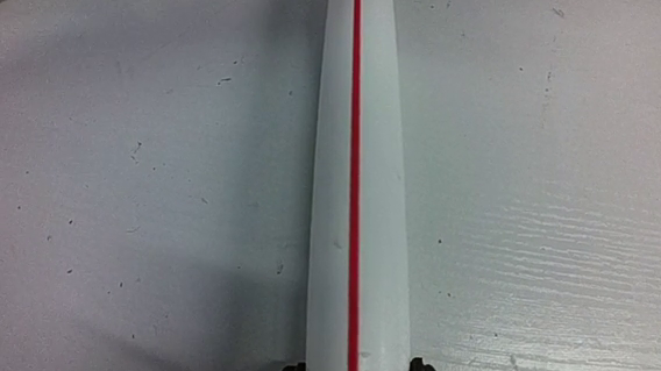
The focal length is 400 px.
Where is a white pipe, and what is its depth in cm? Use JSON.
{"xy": [381, 357], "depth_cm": 9.0}
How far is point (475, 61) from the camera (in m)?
0.15
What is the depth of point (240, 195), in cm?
12.8
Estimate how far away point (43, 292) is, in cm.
11.5
